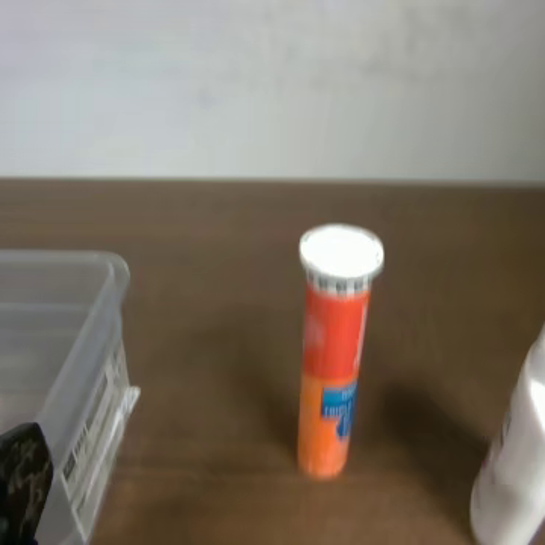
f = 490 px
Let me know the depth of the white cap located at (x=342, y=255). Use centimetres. 19.4 cm
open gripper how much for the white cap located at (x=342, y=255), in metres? 0.032 m
